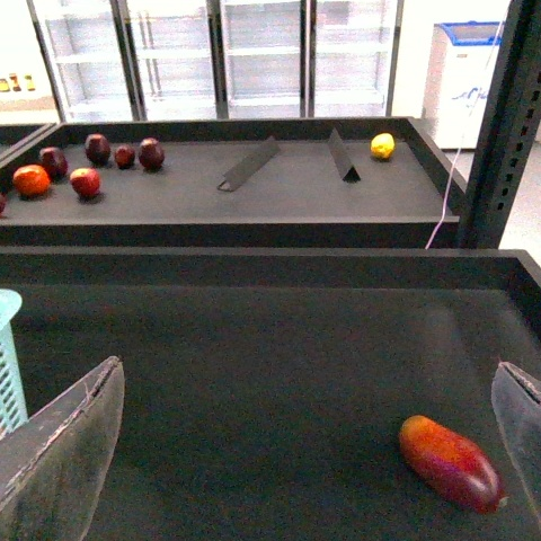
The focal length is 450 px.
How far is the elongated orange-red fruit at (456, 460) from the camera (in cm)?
48.7
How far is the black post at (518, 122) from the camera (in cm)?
65.4
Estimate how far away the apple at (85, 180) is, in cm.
117.9
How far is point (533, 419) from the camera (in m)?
0.086
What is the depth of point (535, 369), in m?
0.643
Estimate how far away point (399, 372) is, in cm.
64.4
